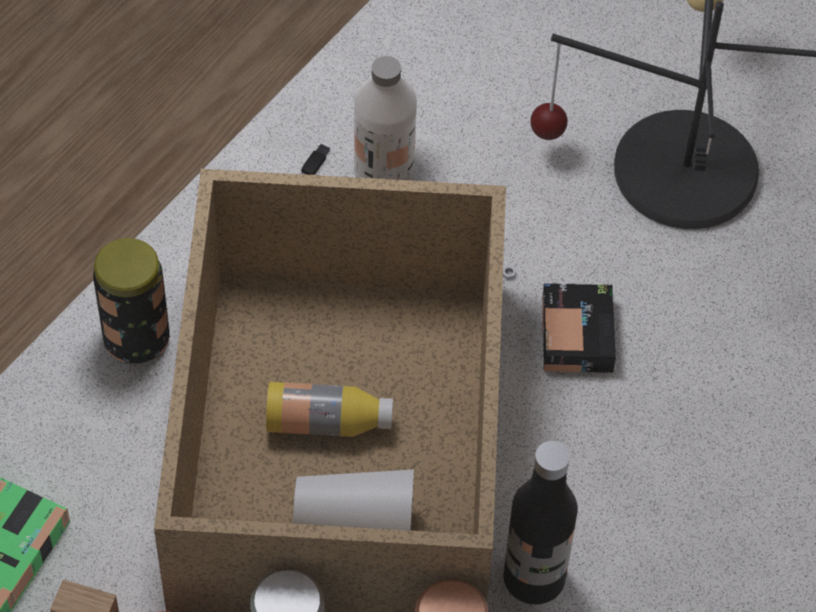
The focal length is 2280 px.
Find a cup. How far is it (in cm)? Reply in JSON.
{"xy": [355, 500], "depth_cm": 213.5}
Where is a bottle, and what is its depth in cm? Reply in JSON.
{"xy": [541, 529], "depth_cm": 205.3}
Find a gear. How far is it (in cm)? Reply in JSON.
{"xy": [700, 158], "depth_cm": 220.7}
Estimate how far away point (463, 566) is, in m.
2.04
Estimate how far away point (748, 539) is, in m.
2.22
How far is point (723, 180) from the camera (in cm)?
244.1
